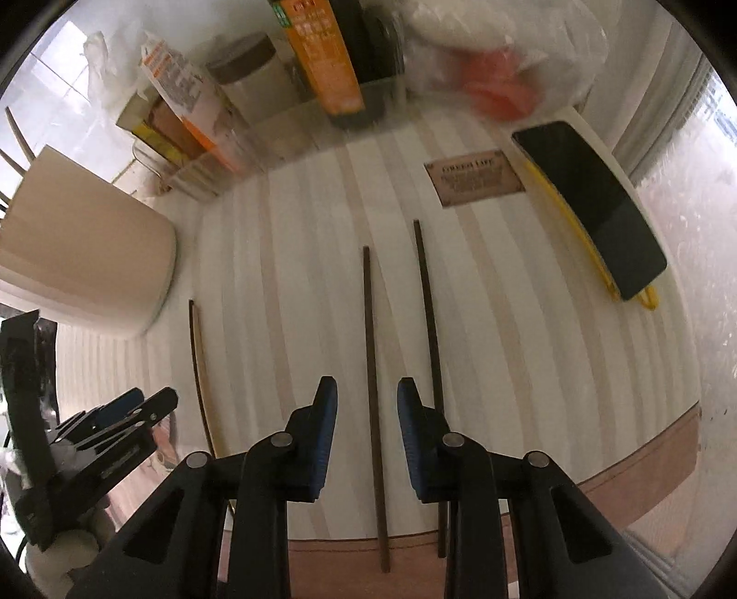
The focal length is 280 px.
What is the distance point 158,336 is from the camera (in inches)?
11.30

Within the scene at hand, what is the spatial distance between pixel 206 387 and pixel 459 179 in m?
0.340

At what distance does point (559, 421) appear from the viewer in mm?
190

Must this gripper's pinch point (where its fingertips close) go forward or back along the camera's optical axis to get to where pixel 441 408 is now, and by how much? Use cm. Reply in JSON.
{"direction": "forward", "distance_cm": 8.2}

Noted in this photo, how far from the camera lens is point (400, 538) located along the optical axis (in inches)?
7.57

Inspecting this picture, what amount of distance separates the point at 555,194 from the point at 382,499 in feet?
1.049

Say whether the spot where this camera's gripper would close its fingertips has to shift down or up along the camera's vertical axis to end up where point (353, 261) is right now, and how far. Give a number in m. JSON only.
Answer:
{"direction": "up", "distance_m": 0.084}

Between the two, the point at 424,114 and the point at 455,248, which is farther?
the point at 424,114

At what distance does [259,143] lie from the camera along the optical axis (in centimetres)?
25.5

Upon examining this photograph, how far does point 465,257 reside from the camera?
0.773ft

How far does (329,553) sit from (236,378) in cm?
19.6

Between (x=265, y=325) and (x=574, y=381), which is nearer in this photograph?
(x=574, y=381)

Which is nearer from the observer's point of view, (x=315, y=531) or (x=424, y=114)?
(x=315, y=531)

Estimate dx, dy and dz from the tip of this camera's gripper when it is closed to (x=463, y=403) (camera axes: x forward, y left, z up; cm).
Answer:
(8.2, -7.4, -3.6)

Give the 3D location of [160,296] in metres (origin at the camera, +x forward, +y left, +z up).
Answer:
(0.285, 0.263, 0.021)

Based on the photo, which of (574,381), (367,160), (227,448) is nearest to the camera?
(574,381)

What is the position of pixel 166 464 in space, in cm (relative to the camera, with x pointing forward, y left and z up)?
(24.5, 25.0, -18.5)

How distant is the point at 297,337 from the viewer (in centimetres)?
24.9

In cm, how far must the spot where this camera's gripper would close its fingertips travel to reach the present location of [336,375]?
11.1

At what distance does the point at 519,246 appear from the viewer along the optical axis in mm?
228

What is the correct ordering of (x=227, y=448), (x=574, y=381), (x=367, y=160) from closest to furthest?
(x=574, y=381) → (x=227, y=448) → (x=367, y=160)

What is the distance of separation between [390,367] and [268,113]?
11.07 inches

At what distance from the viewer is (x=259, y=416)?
24.0 centimetres

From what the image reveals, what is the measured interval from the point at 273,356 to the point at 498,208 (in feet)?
0.835

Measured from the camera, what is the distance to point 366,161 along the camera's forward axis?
27.8cm

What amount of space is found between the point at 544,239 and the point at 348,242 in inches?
7.44

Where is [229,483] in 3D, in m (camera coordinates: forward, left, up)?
(0.060, 0.038, -0.046)
